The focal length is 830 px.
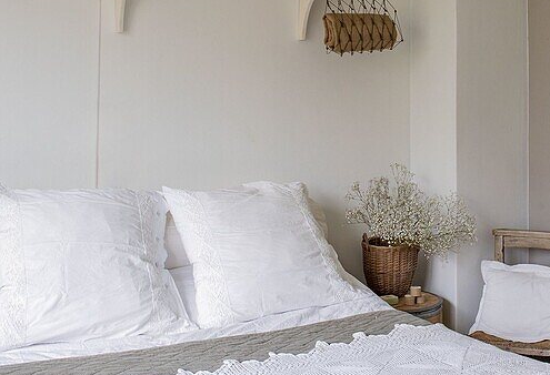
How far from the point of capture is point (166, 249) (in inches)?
118

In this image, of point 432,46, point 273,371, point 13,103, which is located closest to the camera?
point 273,371

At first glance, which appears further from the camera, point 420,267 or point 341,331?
point 420,267

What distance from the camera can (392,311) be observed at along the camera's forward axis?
282cm

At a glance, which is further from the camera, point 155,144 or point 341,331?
point 155,144

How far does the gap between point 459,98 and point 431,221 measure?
0.55 metres

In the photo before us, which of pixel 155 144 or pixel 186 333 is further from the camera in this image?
pixel 155 144

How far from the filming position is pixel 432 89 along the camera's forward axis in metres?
3.64

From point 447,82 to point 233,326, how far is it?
1509mm

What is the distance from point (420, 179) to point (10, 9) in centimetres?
184

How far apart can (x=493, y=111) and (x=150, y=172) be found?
1487mm

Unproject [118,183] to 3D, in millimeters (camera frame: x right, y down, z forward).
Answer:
(-580, -20, 3237)

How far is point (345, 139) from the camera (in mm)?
3643

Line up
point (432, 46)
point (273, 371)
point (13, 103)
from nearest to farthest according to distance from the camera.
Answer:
point (273, 371), point (13, 103), point (432, 46)

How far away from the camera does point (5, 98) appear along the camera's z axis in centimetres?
305

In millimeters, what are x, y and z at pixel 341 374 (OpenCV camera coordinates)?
(177, 482, 2209)

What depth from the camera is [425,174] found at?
3719 mm

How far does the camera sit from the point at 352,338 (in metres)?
2.52

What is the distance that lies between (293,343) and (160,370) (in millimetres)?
410

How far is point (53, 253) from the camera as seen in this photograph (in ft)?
8.56

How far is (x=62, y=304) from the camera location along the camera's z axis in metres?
2.54

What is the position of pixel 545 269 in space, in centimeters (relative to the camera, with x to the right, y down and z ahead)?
(112, 34, 340)

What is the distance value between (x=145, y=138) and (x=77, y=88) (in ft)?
1.03
